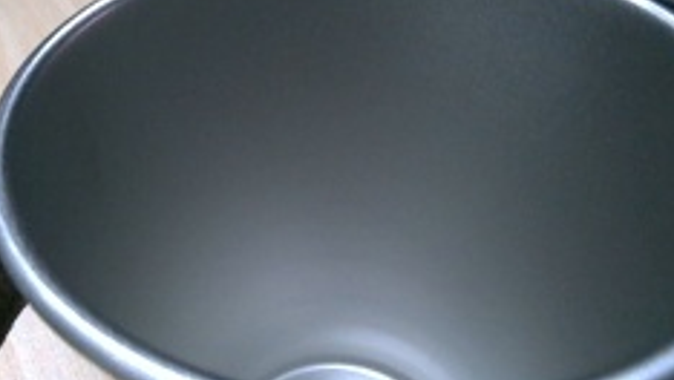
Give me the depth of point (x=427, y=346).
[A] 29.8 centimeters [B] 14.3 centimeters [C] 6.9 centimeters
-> [B] 14.3 centimeters
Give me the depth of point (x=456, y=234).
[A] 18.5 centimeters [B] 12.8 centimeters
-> [B] 12.8 centimeters
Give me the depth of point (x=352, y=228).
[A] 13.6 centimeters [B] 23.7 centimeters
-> [A] 13.6 centimeters
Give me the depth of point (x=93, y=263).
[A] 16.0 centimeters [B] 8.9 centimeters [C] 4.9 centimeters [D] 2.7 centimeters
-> [B] 8.9 centimeters
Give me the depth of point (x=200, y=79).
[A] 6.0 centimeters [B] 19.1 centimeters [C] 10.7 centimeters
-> [C] 10.7 centimeters
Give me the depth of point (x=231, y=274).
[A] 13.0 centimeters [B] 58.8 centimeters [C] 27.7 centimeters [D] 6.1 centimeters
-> [A] 13.0 centimeters
